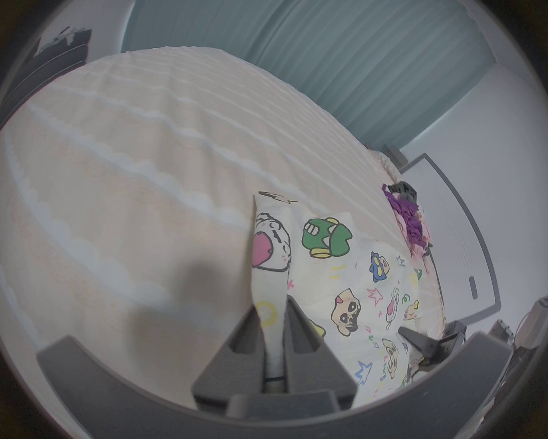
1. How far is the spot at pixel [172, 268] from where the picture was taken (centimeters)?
about 8.1 centimeters
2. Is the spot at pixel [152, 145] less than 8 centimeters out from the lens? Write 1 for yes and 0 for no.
0
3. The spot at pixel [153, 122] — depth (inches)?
about 4.7 inches
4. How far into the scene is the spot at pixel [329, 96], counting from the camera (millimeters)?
about 1015 millimeters
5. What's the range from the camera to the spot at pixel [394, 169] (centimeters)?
about 95.6 centimeters
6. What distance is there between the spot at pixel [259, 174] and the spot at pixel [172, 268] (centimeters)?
about 13.1 centimeters
